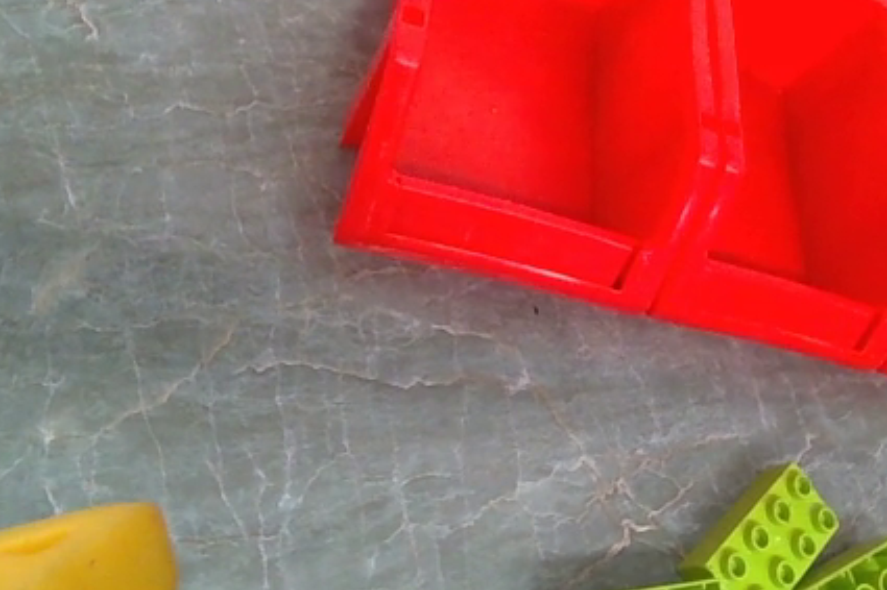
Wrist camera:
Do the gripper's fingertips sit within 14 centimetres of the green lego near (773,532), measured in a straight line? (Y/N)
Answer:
N
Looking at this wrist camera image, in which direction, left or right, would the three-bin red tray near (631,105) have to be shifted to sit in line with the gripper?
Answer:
left
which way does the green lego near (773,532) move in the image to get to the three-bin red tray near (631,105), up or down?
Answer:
up
